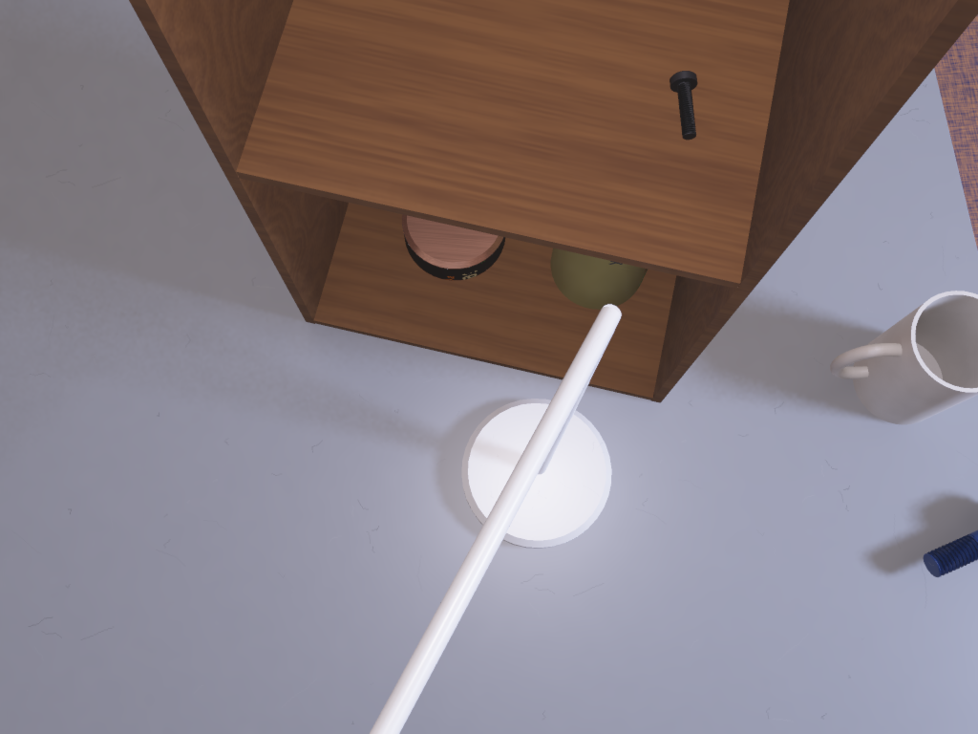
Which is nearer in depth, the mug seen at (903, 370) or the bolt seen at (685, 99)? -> bolt
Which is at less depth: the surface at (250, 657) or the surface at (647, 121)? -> surface at (647, 121)
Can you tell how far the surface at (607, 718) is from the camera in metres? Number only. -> 0.712
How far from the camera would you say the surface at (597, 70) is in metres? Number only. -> 0.549
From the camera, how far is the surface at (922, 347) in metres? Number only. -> 0.788
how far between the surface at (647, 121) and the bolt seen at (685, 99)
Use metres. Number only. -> 0.024
